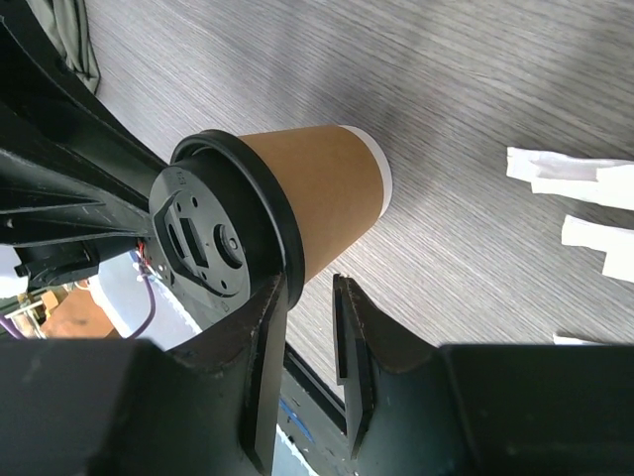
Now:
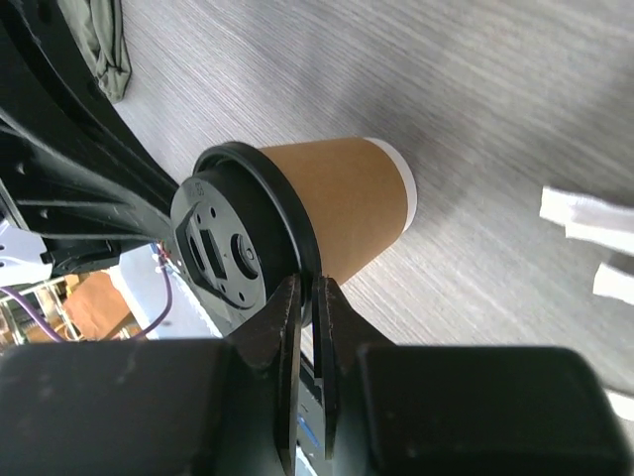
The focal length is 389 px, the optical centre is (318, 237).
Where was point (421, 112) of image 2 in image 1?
[388, 87]
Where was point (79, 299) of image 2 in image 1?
[59, 321]
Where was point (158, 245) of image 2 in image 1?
[138, 252]
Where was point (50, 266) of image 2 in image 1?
[25, 279]
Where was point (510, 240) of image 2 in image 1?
[481, 203]
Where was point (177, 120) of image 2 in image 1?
[150, 121]
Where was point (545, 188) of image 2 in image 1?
[509, 148]
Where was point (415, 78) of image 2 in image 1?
[380, 54]
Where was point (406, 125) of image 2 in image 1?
[375, 101]
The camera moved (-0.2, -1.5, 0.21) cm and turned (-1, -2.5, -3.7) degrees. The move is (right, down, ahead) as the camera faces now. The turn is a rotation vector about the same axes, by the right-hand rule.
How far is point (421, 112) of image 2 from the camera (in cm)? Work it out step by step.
In image 1: (388, 87)
Lens distortion: small
With the camera's turn undone = (388, 87) rotated by (1, 2.5, 3.7) degrees = (416, 83)
Disparity in y = 83 − 112 = -29 px
Pixels from centre = 83 − 237 = -154 px
Depth = (focal length × move down − pixels from centre × move ahead) / disparity = (389 × (-1.5) − (-154) × 0.21) / (-29) = (-583.5 − (-32.34)) / (-29) = -551.16 / (-29) = 19.0 cm
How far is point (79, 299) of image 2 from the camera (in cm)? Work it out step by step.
In image 1: (59, 321)
Lens distortion: small
With the camera's turn undone = (59, 321) rotated by (1, 2.5, 3.7) degrees = (79, 296)
Disparity in y = 296 − 299 = -3 px, too small to triangulate
Depth by eye ≈ 139.7 cm
